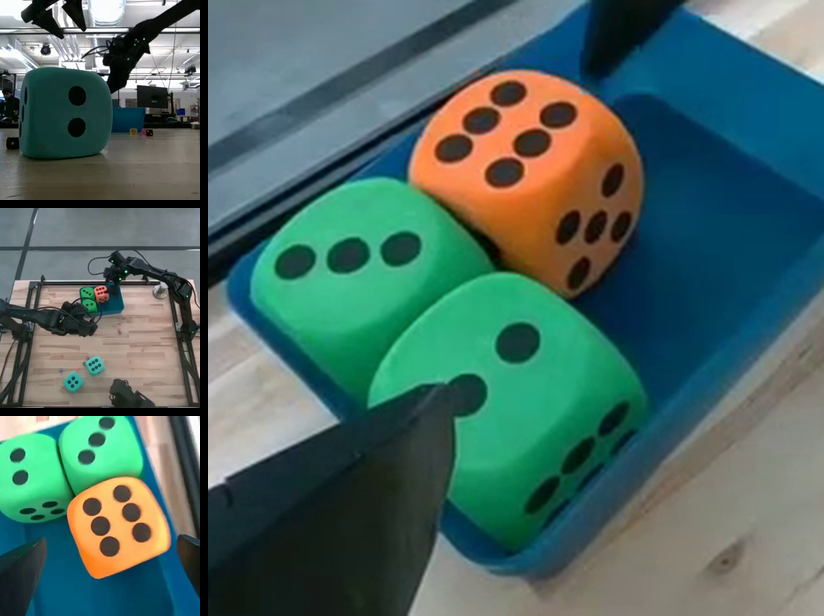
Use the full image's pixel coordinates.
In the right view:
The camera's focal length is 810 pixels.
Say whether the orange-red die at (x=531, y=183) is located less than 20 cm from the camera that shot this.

Nope.

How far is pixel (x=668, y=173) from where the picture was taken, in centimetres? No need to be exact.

About 43 cm.

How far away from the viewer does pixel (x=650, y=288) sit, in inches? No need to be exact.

About 16 in.

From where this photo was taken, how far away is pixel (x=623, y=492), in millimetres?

About 326 mm.

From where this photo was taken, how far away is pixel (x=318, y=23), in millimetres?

About 1958 mm.

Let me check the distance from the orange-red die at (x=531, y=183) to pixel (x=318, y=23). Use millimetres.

About 1790 mm.

